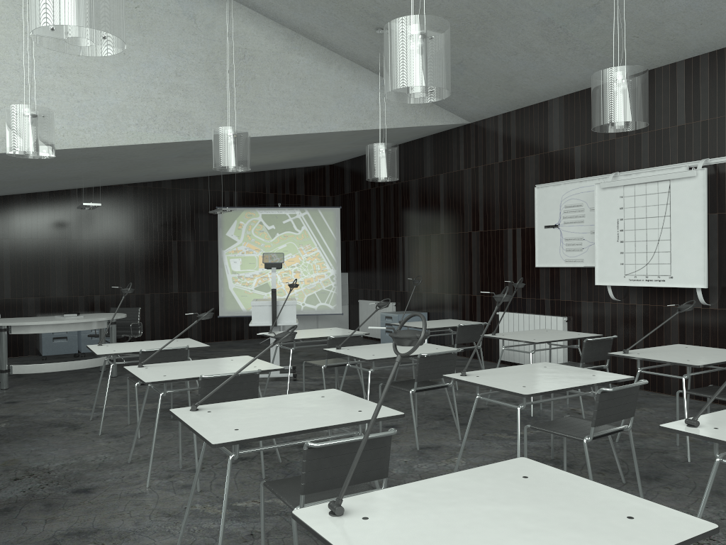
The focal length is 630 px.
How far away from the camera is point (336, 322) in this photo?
37.7ft

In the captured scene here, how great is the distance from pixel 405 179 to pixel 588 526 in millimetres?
8634

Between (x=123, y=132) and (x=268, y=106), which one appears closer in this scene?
(x=123, y=132)

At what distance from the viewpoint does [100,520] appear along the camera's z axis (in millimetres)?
3352

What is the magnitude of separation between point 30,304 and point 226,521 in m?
7.50

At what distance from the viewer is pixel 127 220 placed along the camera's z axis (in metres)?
10.2

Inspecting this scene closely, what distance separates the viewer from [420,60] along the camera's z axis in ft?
10.6

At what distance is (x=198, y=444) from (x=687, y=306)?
3739mm

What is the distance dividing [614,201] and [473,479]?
16.9 feet

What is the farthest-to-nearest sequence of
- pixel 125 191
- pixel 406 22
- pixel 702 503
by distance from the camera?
pixel 125 191, pixel 406 22, pixel 702 503

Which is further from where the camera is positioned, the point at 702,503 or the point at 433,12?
the point at 433,12

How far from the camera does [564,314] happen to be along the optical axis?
7.30 m

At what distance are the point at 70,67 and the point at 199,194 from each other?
4.73 metres

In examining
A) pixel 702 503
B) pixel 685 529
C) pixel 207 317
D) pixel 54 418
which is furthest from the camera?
pixel 54 418

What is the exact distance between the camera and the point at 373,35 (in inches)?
276

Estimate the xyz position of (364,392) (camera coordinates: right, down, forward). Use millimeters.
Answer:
(10, 1124, 5882)

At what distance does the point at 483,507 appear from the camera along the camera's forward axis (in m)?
1.79

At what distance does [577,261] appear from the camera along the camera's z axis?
7078mm

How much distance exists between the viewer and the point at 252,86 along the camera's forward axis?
7.05m

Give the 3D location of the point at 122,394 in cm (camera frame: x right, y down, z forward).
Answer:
(-252, 127, 659)

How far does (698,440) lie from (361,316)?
271 inches

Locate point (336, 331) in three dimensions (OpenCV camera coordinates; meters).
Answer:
(-0.27, 0.60, 6.43)
